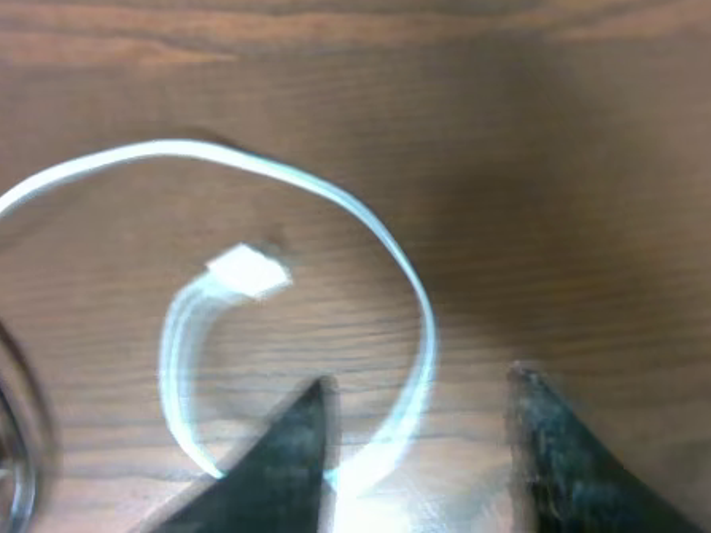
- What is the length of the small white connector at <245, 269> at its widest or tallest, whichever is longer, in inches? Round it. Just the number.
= 1
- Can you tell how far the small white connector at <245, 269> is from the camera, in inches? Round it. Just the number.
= 8
